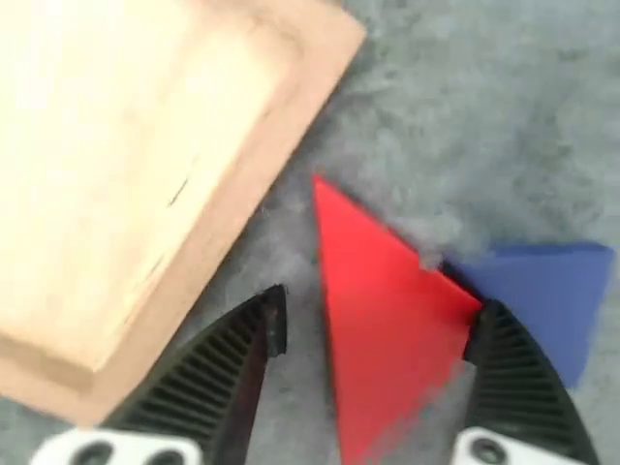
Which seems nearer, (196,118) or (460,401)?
(196,118)

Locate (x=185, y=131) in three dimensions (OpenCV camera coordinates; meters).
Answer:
(-0.030, -0.024, 0.110)

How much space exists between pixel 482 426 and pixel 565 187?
0.089 metres

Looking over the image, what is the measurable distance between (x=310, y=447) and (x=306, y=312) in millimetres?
55

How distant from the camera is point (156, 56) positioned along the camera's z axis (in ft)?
0.340

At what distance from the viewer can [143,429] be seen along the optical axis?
78 millimetres

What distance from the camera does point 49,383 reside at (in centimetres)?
12.1

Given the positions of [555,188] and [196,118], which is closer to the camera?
[196,118]

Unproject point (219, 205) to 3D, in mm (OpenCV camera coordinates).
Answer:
(-22, -6, 111)

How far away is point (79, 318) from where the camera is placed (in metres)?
0.123

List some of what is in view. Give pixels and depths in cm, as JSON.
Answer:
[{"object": "tray", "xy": [127, 145], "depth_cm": 10.9}, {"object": "red triangle", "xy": [383, 310], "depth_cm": 13.0}]

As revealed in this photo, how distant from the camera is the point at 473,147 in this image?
0.126m

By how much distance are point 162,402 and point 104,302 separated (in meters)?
0.049

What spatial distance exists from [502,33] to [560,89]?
0.025 meters

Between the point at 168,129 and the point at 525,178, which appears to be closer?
the point at 168,129

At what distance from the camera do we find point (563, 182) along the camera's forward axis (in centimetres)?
13.6

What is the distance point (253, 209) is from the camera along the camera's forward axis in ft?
0.371

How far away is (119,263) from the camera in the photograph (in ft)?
0.393
